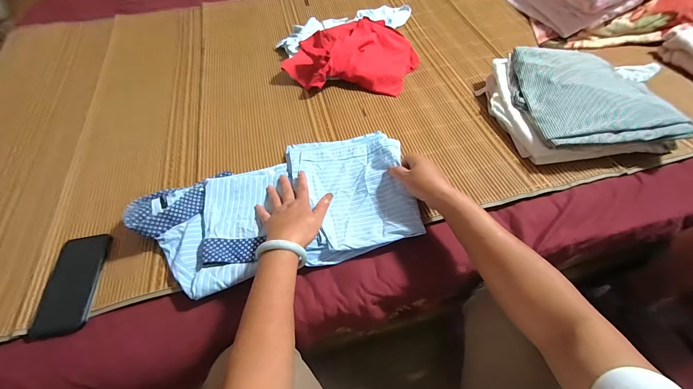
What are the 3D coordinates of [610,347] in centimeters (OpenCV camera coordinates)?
(27.0, 15.7, 29.8)

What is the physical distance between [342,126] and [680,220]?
64.7cm

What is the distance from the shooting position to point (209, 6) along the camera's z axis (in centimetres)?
96.7

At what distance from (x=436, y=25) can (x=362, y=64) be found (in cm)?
33.6

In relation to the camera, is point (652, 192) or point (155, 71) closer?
point (652, 192)

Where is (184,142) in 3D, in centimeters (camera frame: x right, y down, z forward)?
(-35.9, -11.5, 64.6)

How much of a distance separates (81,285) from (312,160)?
43.9 centimetres

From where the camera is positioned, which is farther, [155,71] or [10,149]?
[155,71]

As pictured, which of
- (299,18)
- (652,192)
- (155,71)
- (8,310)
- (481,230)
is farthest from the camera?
(299,18)

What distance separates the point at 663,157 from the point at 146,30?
4.318 feet

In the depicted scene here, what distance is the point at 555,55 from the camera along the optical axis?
616 mm

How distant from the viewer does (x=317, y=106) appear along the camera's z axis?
2.297 ft

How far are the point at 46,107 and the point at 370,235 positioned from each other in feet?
2.710

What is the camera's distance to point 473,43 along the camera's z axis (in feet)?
2.661

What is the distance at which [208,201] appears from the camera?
53.5 cm

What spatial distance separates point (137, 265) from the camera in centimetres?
49.4

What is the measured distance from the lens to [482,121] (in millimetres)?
651

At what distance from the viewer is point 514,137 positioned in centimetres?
59.5

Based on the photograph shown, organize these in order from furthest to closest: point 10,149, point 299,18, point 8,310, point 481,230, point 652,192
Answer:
1. point 299,18
2. point 10,149
3. point 652,192
4. point 8,310
5. point 481,230

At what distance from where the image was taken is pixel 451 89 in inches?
28.25

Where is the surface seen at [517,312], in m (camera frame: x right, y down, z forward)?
(0.215, 0.149, 0.367)

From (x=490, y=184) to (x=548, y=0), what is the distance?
0.649m

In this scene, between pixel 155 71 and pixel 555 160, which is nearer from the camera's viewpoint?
pixel 555 160
